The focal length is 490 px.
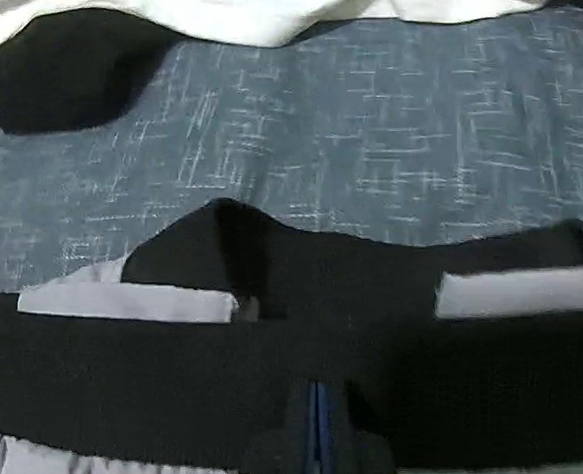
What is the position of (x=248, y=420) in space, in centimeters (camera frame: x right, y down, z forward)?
(-1.1, 4.4, 11.1)

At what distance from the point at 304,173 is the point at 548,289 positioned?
10.3 cm

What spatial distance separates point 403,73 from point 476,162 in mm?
51

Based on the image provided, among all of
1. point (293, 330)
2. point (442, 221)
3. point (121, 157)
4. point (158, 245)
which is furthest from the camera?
point (121, 157)

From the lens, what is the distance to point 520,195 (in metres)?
0.17

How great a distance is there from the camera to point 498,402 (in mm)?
101

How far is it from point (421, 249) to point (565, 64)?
121 millimetres

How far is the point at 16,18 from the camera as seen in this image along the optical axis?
240 mm

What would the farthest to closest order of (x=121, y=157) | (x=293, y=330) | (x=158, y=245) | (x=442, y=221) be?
(x=121, y=157) > (x=442, y=221) > (x=158, y=245) > (x=293, y=330)

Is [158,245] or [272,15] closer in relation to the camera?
[158,245]

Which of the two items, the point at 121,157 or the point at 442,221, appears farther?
the point at 121,157

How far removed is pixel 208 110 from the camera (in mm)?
203

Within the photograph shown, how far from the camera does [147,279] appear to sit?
0.13m

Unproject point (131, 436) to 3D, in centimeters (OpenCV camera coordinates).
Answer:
(-4.2, 5.1, 11.4)

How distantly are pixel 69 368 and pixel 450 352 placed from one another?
0.10 m

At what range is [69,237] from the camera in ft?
0.62

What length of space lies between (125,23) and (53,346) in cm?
15.8

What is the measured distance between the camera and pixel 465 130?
181 mm

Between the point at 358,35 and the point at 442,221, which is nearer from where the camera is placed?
the point at 442,221

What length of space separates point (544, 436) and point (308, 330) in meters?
0.06

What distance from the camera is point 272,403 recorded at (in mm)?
111

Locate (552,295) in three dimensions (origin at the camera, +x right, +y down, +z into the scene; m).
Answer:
(0.062, 0.013, 0.104)

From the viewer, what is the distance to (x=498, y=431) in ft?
0.33
